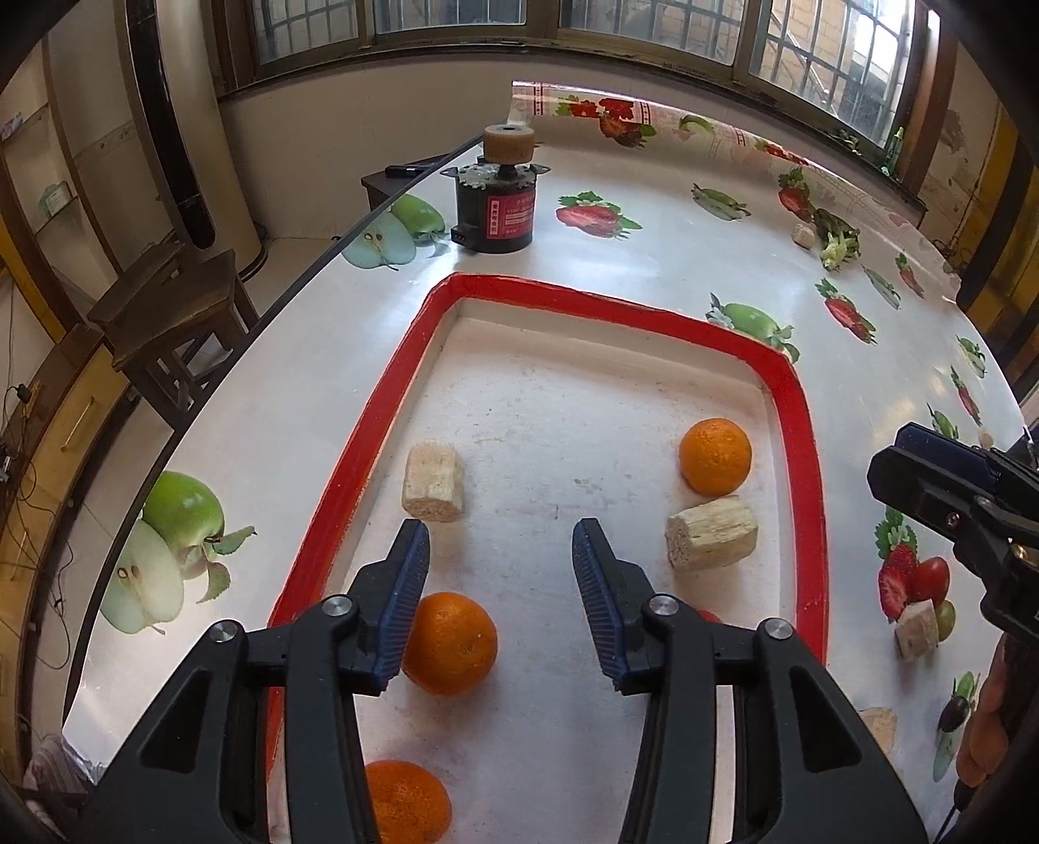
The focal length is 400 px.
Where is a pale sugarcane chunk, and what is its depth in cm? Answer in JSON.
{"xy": [434, 476], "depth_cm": 15.2}
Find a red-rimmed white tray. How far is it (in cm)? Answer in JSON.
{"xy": [564, 397], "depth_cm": 19.8}
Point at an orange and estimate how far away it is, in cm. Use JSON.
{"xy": [452, 643], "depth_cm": 11.0}
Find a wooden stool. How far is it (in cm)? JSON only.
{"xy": [171, 311], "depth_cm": 69.7}
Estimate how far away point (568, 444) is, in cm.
18.4
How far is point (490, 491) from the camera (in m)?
0.170
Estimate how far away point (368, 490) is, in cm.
16.7
